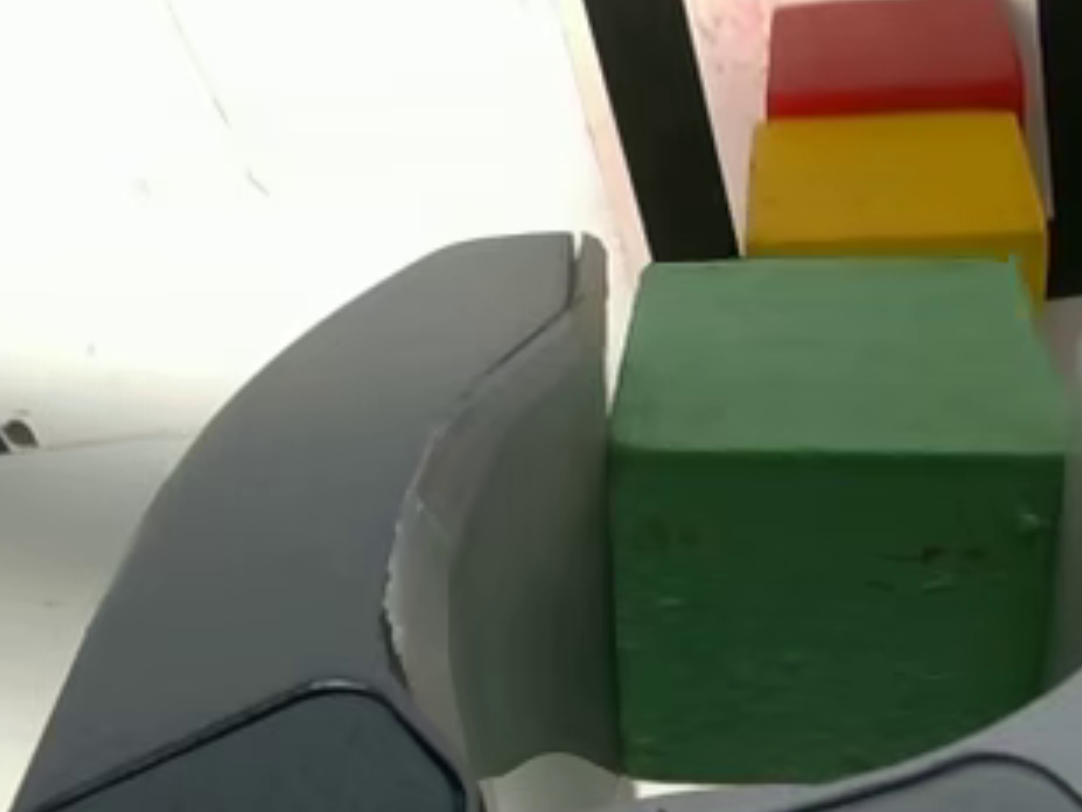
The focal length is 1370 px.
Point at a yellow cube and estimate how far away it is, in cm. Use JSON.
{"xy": [922, 183], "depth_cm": 19.5}
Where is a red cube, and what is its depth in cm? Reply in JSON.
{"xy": [884, 50], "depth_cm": 22.6}
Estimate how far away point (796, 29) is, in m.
0.239
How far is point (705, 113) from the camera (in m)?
0.262
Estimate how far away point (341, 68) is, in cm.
26.6
